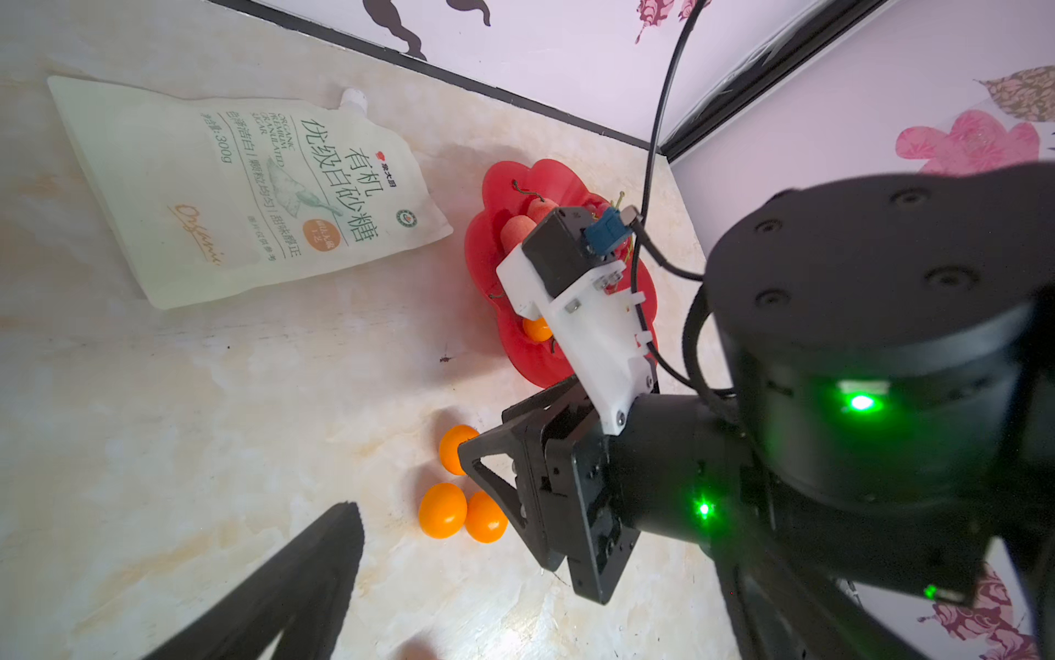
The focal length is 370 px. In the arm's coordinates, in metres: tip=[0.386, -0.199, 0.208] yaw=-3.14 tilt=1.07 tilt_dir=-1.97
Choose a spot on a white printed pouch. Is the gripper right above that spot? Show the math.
White printed pouch: pixel (245, 188)
Spot straight below the gripper: (350, 522)
Offset right in the image ≈ -0.109 m
Offset up in the image ≈ 0.184 m
Image right, in the arm's axes = (cos(yaw), sin(yaw)) = (cos(-3.14), sin(-3.14)) = (-1.000, -0.002)
Image up, in the arm's axes = (-sin(yaw), cos(yaw)) = (0.002, -1.000)
Move = offset right * image right + offset up * image up = -0.109 * (-1.000, -0.002) + 0.184 * (0.002, -1.000) = (0.109, -0.184) m
Target = tip + move = (0.386, -0.199) + (0.109, -0.184) = (0.495, -0.383) m
Distance to move = sqrt(0.109^2 + (-0.184)^2) = 0.214 m
Lined up (within 0.02 m)? 0.214 >= 0.02, so no
